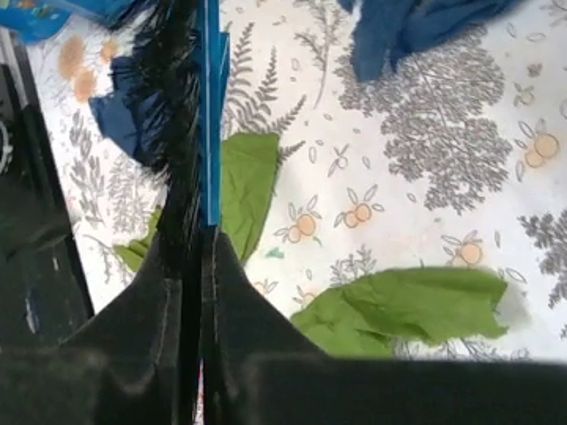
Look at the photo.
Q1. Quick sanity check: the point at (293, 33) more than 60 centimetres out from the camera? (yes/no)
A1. no

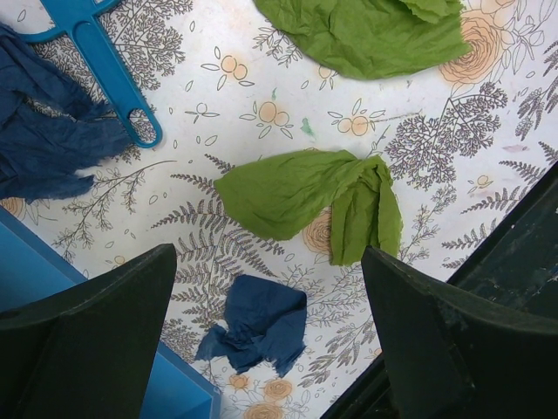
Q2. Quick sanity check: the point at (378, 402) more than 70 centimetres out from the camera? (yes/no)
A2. no

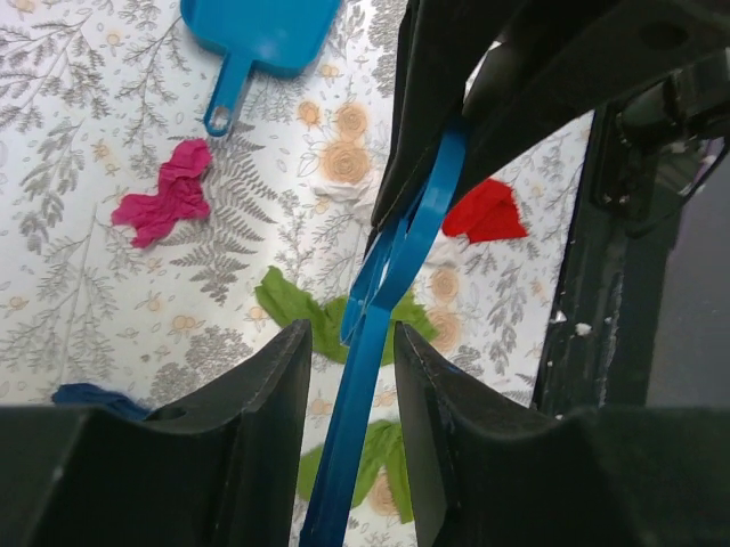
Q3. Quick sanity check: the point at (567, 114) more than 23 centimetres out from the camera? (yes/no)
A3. no

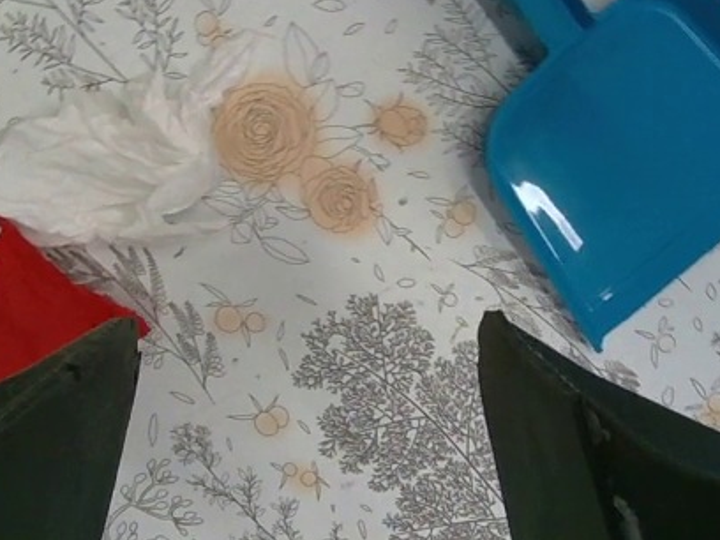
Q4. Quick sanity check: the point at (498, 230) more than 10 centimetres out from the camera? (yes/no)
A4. yes

